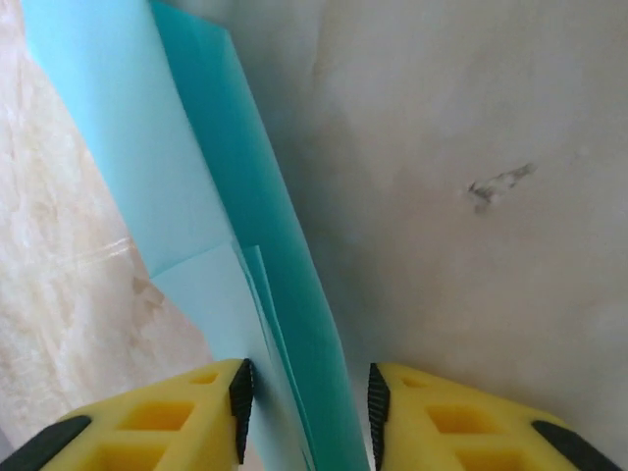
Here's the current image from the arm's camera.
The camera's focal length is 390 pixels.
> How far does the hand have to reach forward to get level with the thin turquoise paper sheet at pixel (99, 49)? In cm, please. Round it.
Roughly 5cm
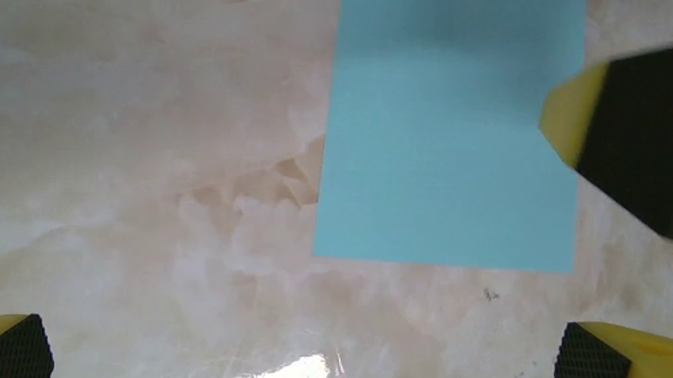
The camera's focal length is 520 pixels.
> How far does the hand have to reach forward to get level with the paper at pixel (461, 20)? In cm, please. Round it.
Roughly 21cm
